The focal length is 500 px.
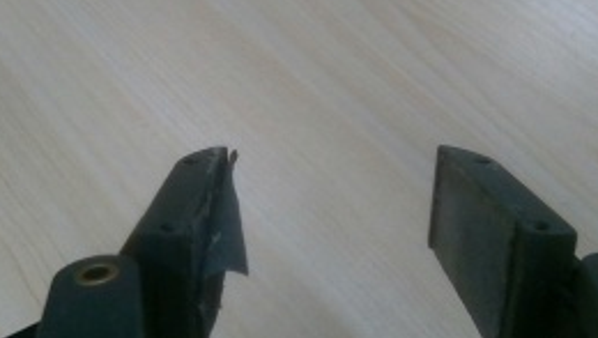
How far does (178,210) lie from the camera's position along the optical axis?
79 millimetres

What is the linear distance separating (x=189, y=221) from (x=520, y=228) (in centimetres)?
4.8

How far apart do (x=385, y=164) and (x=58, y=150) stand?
118 millimetres

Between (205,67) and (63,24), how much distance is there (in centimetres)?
6.4

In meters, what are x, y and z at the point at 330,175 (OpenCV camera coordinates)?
(0.011, 0.002, 0.180)

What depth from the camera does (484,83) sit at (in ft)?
0.672

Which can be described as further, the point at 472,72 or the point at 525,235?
the point at 472,72

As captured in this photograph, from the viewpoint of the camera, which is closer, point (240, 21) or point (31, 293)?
point (31, 293)

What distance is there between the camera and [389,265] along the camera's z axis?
167mm

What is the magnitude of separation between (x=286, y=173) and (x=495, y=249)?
0.107 metres

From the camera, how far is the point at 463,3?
8.87 inches

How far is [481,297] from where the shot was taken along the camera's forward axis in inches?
3.32

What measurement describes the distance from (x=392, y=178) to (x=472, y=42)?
0.078 metres

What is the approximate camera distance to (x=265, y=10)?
21.5cm

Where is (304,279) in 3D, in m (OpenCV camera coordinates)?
(0.002, 0.035, 0.162)

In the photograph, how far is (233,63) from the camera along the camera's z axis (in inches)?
7.88

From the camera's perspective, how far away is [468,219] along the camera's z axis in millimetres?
89

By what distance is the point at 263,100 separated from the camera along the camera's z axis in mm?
193

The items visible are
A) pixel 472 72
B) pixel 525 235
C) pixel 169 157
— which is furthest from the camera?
pixel 472 72

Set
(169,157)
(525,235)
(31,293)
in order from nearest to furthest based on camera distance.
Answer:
(525,235)
(31,293)
(169,157)

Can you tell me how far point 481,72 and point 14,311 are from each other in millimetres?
191

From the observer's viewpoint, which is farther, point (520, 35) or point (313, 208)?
point (520, 35)

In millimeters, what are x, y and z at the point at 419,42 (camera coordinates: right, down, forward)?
(51, -54, 213)
